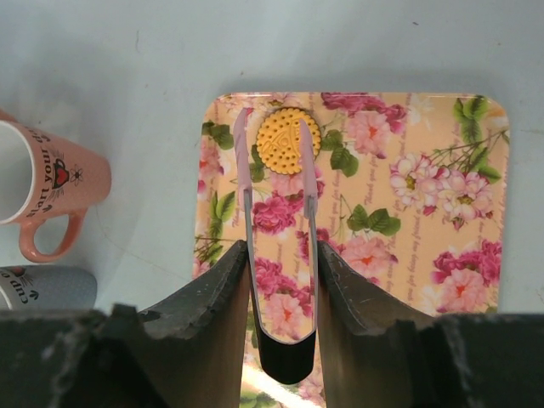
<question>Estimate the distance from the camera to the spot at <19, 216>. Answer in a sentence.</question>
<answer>The image puts the spot at <19, 216> at a depth of 10 inches.</answer>
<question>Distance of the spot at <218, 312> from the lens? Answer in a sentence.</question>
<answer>The estimated depth of the spot at <218, 312> from the camera is 3 inches.</answer>
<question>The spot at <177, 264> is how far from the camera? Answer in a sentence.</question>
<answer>The camera sees the spot at <177, 264> at a depth of 12 inches.</answer>
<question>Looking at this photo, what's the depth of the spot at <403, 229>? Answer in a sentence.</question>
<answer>From the lens, the spot at <403, 229> is about 10 inches away.</answer>
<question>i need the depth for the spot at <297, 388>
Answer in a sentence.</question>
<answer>The distance from the camera to the spot at <297, 388> is 11 inches.</answer>
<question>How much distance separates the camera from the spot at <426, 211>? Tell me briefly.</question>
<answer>The depth of the spot at <426, 211> is 10 inches.</answer>
